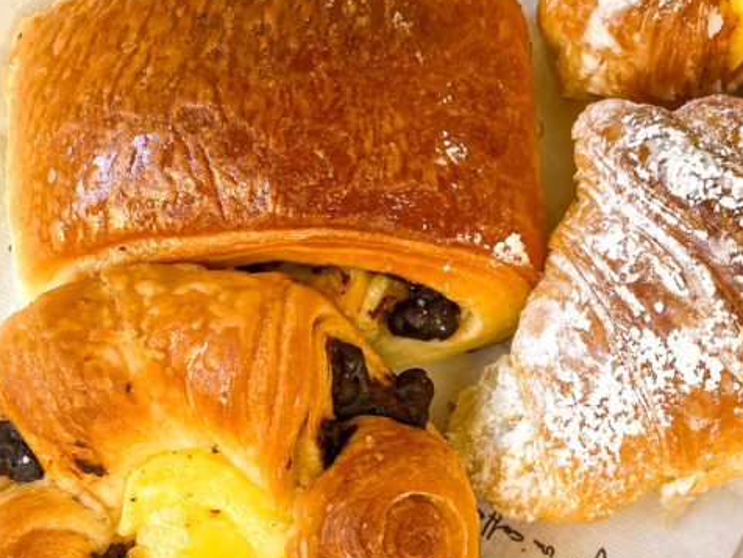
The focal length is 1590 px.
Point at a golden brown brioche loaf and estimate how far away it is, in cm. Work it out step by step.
Pixel: (289, 136)
Opposite edges: (11, 103), (533, 166)
Apparent size = sqrt((533 - 11)^2 + (166 - 103)^2) = 526 px
True size ≈ 10.0 cm
Depth = focal length * true size / apparent size = 1590 * 10.0 / 526 = 30.2 cm
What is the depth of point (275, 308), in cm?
29.5
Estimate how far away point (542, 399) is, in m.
0.314
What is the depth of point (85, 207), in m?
0.300
